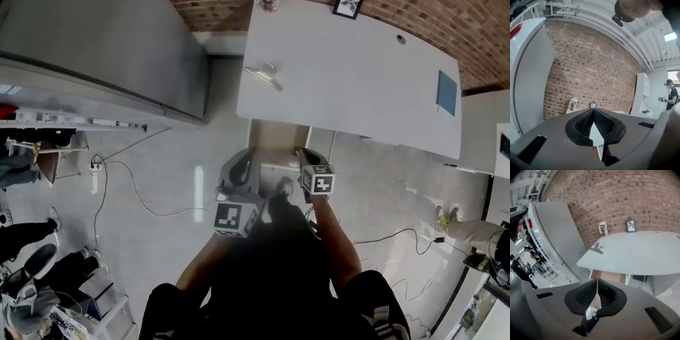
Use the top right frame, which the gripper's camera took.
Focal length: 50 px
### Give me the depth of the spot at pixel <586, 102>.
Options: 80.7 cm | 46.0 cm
80.7 cm

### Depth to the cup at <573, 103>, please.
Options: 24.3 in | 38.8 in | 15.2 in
24.3 in

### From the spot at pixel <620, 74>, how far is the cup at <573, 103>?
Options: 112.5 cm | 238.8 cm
112.5 cm

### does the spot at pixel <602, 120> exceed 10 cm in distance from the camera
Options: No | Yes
No

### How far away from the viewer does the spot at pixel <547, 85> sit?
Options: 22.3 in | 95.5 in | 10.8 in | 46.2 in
22.3 in

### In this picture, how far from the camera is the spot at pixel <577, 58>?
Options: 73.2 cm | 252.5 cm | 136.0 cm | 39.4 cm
73.2 cm

